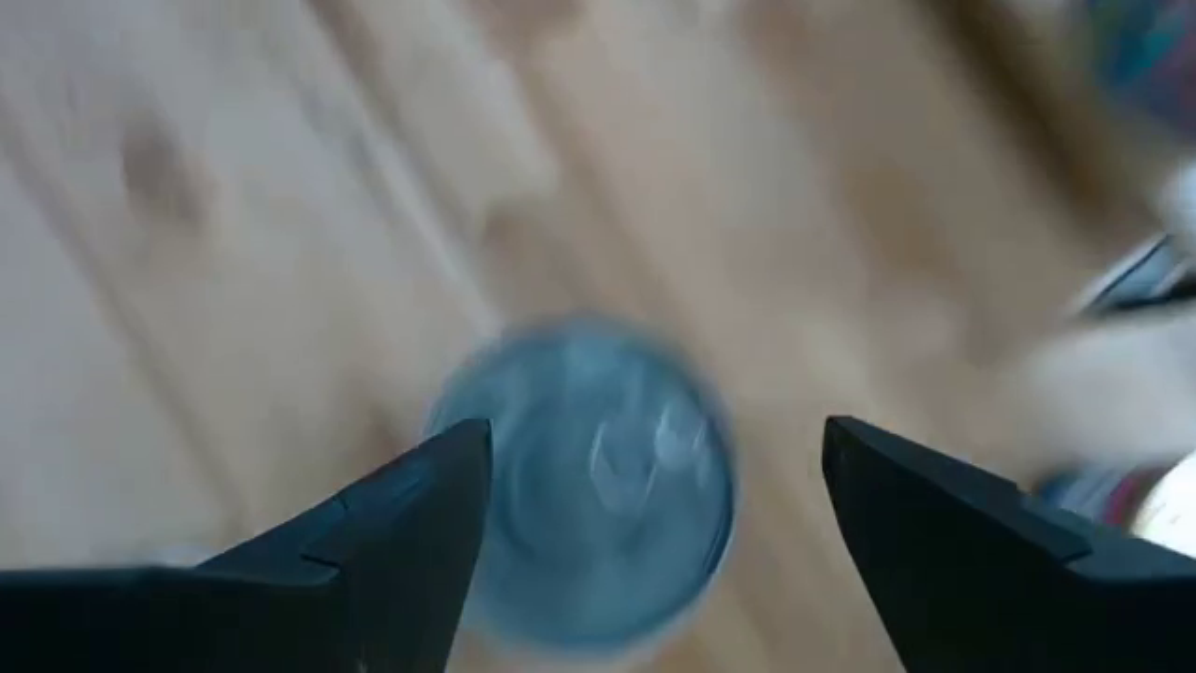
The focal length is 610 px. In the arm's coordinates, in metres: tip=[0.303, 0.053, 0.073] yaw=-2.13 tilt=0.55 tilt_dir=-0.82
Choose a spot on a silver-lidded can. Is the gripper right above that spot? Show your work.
Silver-lidded can: at (612, 496)
Spot straight below the gripper: (603, 442)
Gap right in the picture: about 0.003 m
Gap up in the picture: about -0.017 m
Picture right, in the arm's axes = (cos(yaw), sin(yaw)) = (cos(-2.13), sin(-2.13)) = (-0.531, -0.848)
Picture up, in the arm's axes = (-sin(yaw), cos(yaw)) = (0.848, -0.531)
Move = gap right * picture right + gap up * picture up = 0.003 * (-0.531, -0.848) + (-0.017) * (0.848, -0.531) = (-0.016, 0.006) m
Goal = tip + move = (0.303, 0.053) + (-0.016, 0.006) = (0.287, 0.059) m
Length of the move = sqrt((-0.016)^2 + 0.006^2) = 0.017 m
Lined up (within 0.02 m)? 0.017 < 0.02, so yes
